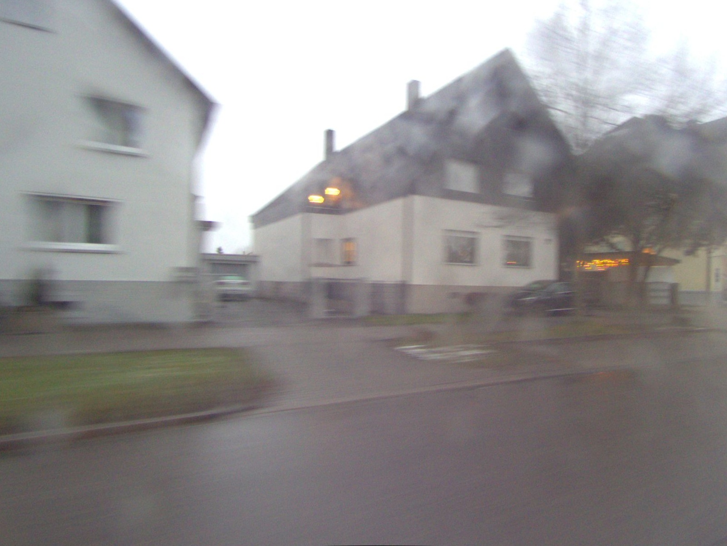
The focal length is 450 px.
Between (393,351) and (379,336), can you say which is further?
(379,336)

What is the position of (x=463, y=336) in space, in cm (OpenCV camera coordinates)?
(232, 140, 1027)

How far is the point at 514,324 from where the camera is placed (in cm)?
1255

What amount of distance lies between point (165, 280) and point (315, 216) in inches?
404

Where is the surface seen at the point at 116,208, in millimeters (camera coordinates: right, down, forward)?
(-6844, -1712, 12702)

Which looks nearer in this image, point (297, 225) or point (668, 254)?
point (297, 225)

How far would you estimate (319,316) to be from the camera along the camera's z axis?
14030mm

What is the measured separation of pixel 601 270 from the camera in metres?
27.9

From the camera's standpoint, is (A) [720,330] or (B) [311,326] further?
(A) [720,330]

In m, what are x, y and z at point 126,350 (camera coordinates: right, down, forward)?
(-4.02, 1.27, 7.76)

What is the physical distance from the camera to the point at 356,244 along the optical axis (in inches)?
835

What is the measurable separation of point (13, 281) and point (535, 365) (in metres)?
12.5

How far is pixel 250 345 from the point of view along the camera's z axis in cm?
911

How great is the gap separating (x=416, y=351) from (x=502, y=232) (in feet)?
39.9

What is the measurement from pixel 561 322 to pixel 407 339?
5420 mm

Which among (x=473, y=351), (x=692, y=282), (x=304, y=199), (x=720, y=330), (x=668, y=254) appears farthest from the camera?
(x=668, y=254)

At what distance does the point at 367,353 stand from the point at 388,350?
0.60 meters

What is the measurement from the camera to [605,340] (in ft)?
35.8

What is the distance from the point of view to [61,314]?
463 inches

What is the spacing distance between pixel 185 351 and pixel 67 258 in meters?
6.75

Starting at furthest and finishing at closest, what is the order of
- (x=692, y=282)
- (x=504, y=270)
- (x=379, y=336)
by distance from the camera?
(x=692, y=282)
(x=504, y=270)
(x=379, y=336)

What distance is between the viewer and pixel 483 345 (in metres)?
9.27

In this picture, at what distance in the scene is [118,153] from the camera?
12660 mm
